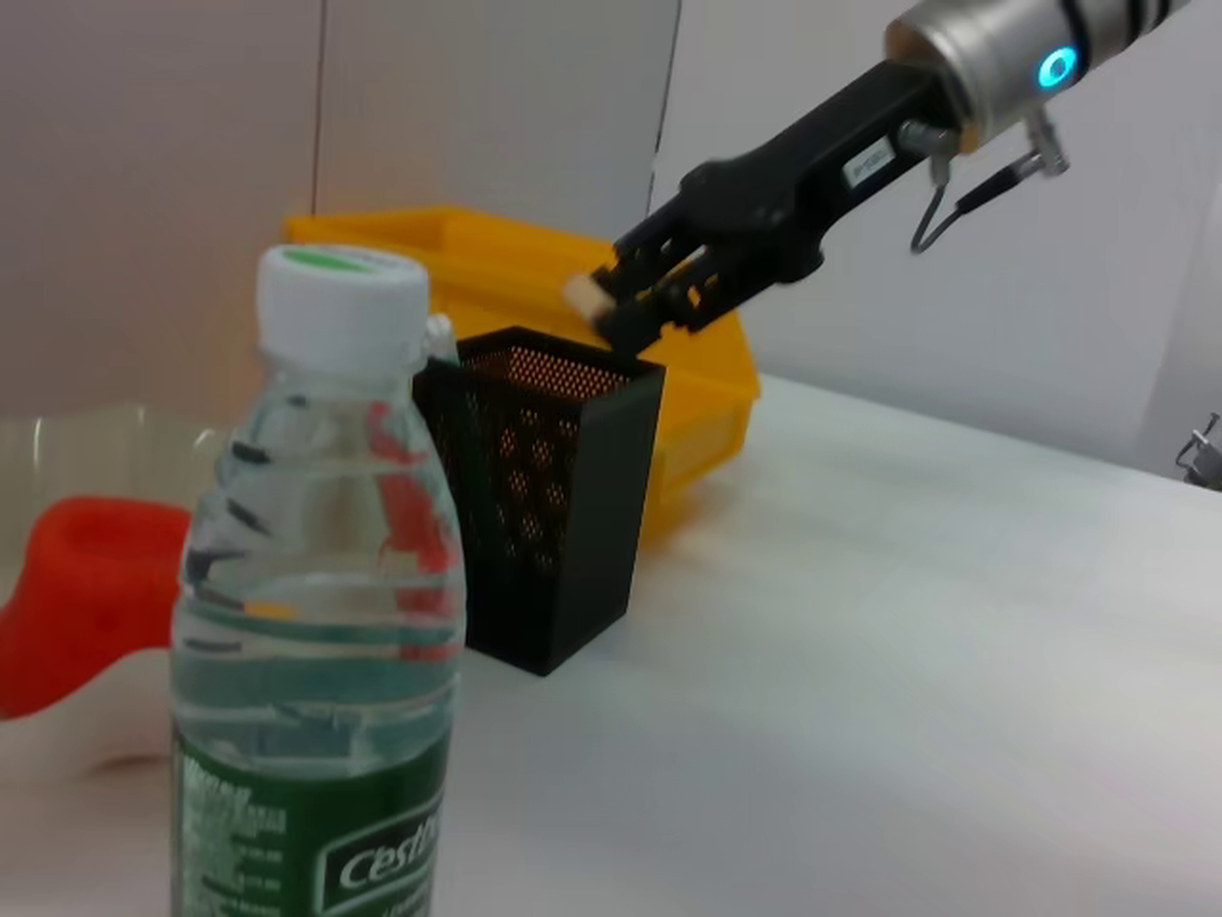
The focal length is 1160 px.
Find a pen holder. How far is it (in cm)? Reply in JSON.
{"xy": [545, 501], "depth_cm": 41.5}
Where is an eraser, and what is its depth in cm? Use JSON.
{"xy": [587, 297], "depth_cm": 46.5}
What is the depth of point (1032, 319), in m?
0.86
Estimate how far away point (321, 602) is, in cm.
22.3
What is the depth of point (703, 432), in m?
0.57
